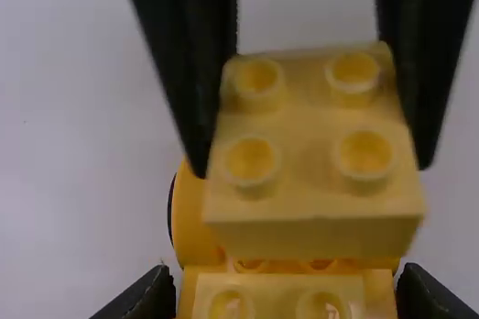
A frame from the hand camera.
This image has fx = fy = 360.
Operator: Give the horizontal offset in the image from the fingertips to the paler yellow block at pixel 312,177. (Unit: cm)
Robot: Right 0.5 cm
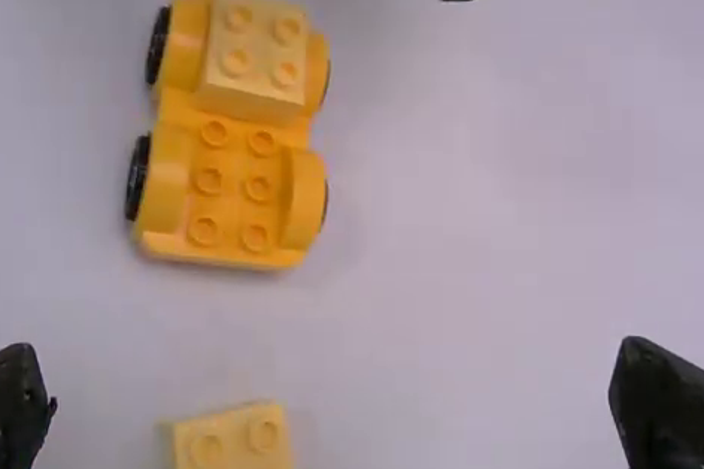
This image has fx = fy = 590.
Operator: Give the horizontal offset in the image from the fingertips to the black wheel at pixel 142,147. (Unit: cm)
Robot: Left 5.5 cm
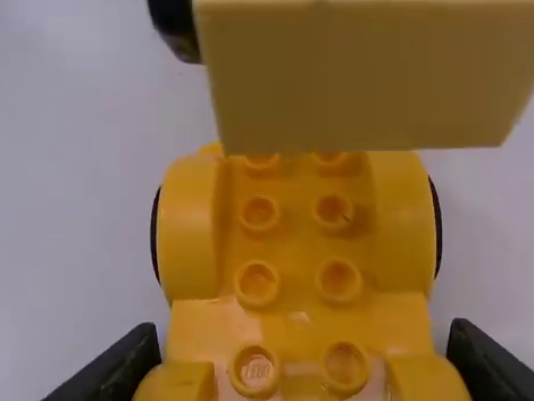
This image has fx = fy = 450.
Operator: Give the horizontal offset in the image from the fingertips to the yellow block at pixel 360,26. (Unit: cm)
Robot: Right 0.4 cm
